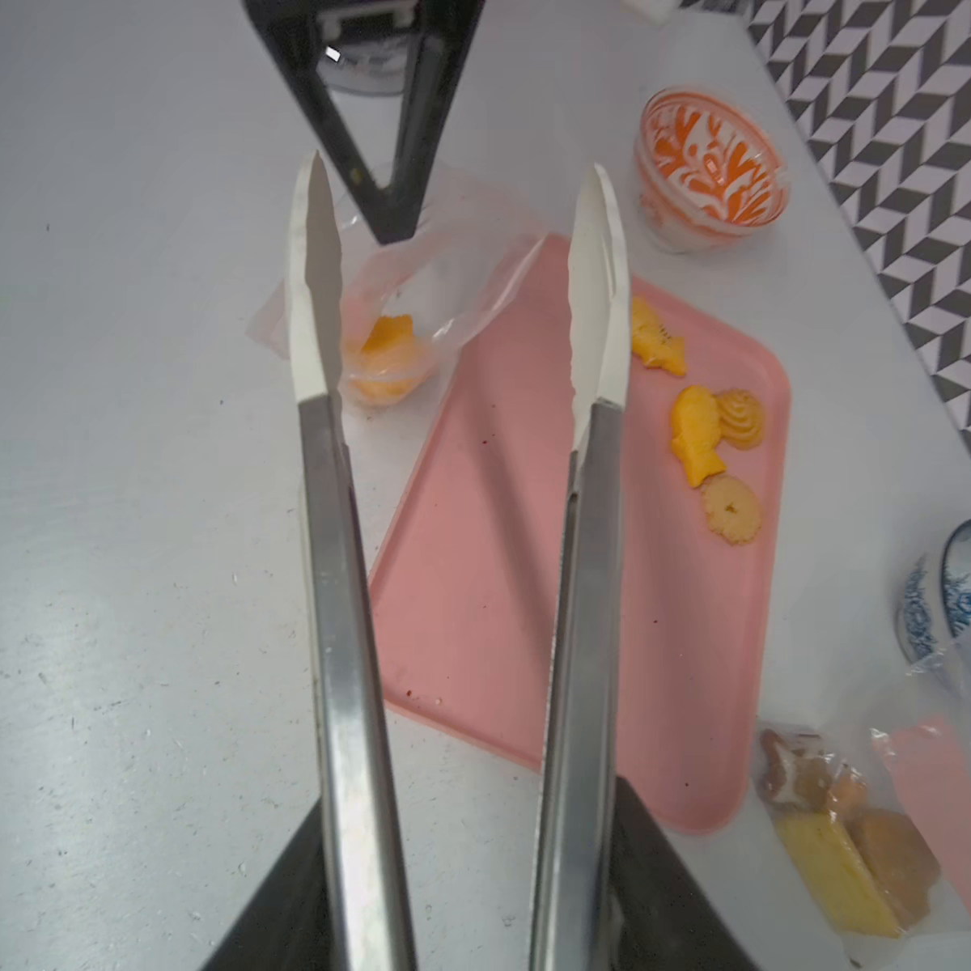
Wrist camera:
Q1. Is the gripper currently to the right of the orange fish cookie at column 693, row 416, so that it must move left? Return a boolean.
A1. false

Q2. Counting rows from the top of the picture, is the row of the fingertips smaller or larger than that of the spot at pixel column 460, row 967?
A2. smaller

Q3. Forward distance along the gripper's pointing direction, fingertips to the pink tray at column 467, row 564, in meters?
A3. about 0.190 meters

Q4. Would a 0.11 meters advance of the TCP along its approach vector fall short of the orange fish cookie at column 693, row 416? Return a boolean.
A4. true

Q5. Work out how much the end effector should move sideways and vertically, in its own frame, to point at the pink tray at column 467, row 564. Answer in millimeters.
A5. right 14 millimeters; down 71 millimeters

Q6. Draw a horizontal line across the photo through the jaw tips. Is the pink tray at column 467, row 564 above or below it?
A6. above

